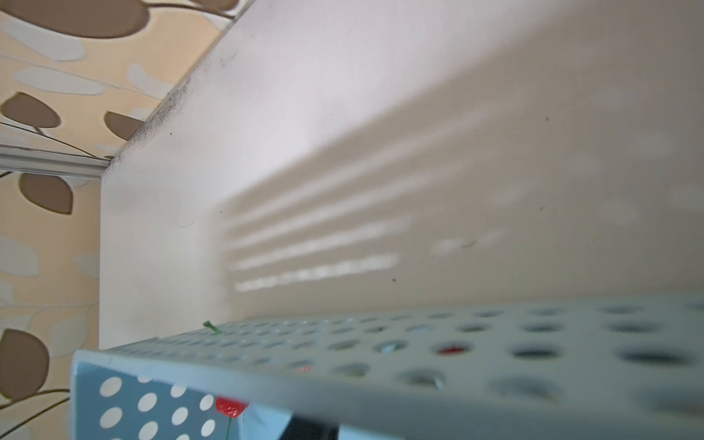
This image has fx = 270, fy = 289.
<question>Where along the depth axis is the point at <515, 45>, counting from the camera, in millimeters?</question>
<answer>Roughly 96 mm.</answer>
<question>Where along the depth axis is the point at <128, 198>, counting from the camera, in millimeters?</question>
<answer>Roughly 392 mm.</answer>
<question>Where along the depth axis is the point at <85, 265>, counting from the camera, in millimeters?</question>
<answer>Roughly 515 mm.</answer>
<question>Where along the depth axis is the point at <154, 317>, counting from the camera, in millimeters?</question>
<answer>Roughly 313 mm.</answer>
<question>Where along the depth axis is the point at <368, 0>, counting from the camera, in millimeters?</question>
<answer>Roughly 139 mm.</answer>
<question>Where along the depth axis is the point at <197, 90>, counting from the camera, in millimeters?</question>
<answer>Roughly 268 mm.</answer>
